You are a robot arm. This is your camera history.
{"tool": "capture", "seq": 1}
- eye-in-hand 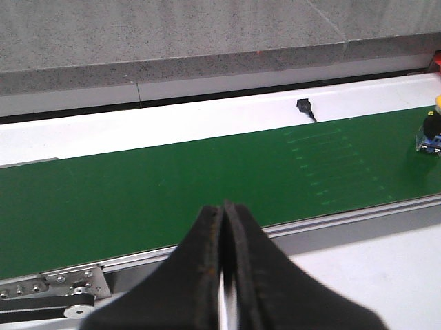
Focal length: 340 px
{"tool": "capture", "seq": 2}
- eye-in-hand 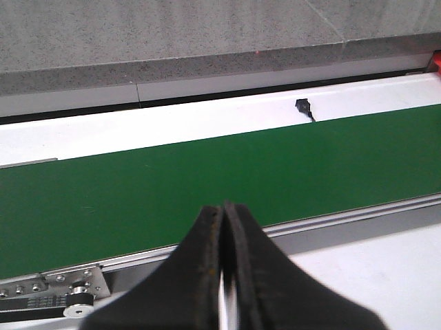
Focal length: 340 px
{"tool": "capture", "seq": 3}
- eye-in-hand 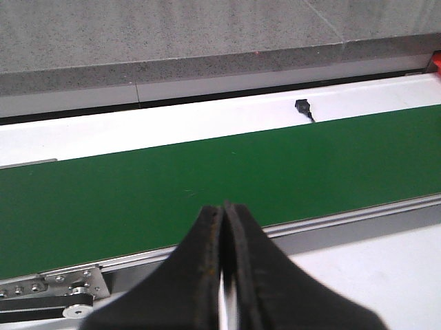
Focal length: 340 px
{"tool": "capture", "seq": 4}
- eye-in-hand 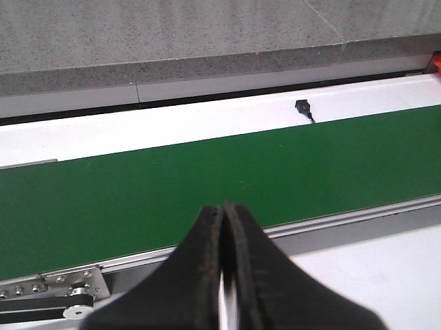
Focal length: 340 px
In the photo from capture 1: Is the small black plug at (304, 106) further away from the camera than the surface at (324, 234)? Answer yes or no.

yes

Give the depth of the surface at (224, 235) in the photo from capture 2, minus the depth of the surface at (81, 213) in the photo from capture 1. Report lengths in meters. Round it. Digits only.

-0.26

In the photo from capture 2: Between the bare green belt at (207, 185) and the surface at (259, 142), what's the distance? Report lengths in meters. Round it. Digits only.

0.10

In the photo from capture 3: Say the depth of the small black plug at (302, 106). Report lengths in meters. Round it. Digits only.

0.61

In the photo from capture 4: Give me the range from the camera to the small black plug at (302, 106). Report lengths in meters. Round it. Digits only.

0.61

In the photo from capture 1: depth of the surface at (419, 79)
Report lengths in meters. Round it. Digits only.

0.69

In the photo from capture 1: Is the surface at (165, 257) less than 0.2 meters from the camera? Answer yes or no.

no

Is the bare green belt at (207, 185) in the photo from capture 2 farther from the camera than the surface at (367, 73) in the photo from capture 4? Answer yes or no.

no

